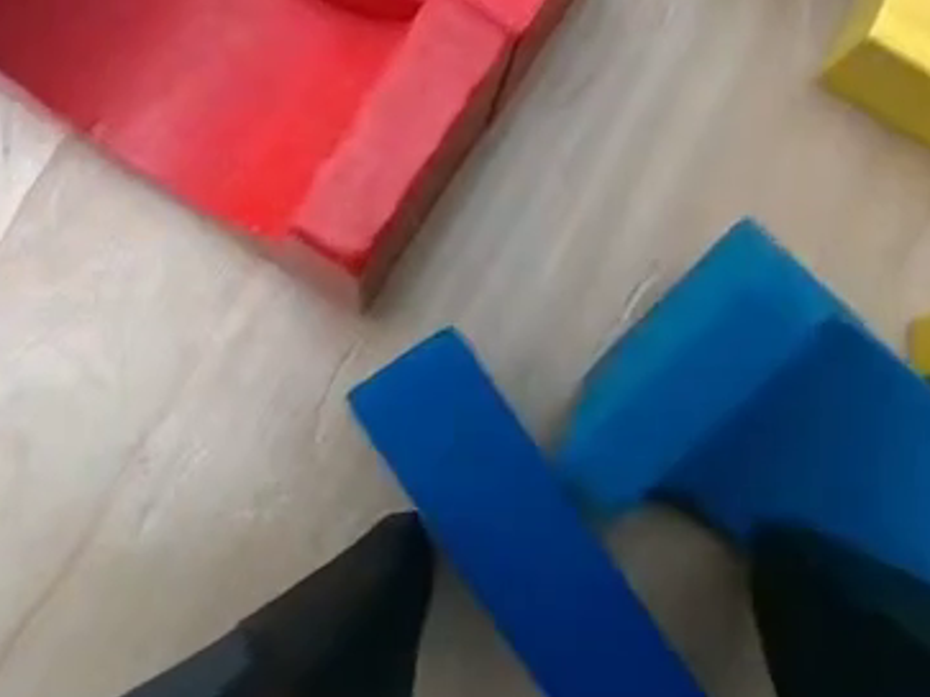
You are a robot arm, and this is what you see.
fingertip-to-blue block @ 457,449 lateral offset ... 1.4 cm left.
Fingers up or down in cam image for the red block @ 285,80 ... Up.
up/down move to align with the blue block @ 457,449 (tool frame) ... 2.5 cm up.
the red block @ 285,80 left/right of gripper ... Left.
